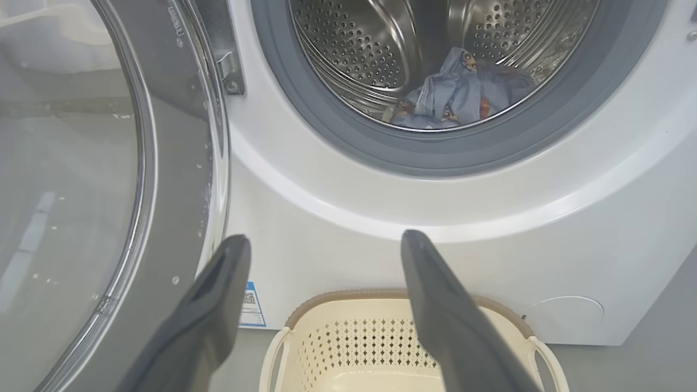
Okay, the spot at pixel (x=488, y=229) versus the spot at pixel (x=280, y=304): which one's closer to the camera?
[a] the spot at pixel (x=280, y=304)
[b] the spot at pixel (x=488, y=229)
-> [b] the spot at pixel (x=488, y=229)
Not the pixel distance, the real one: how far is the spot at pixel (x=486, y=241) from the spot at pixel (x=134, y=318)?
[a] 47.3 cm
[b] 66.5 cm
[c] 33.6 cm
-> [c] 33.6 cm
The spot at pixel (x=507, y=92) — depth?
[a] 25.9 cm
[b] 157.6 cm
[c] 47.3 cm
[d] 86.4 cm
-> [c] 47.3 cm
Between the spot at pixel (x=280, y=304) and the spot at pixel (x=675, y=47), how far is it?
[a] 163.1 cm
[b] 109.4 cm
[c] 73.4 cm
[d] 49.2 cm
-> [d] 49.2 cm
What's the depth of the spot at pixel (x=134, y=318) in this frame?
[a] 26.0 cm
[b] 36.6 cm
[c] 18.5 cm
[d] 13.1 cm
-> [a] 26.0 cm
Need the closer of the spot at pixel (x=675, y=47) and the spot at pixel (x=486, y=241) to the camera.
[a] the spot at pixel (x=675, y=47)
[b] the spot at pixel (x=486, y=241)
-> [a] the spot at pixel (x=675, y=47)
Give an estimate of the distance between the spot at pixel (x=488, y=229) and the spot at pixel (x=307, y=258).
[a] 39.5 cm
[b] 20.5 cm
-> [b] 20.5 cm
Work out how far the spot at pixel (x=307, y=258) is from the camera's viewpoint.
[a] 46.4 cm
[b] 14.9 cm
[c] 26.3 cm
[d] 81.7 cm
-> [a] 46.4 cm
